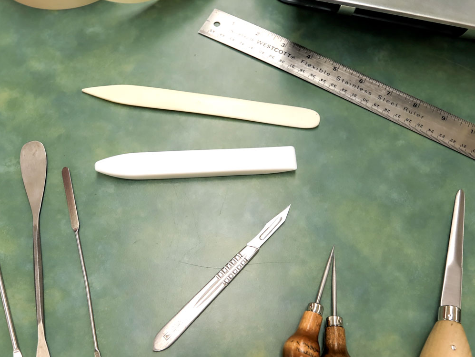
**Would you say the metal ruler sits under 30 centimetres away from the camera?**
no

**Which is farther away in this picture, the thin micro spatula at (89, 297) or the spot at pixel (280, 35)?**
the spot at pixel (280, 35)

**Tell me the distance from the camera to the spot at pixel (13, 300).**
around 46.0 centimetres

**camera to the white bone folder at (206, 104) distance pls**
around 51.6 centimetres

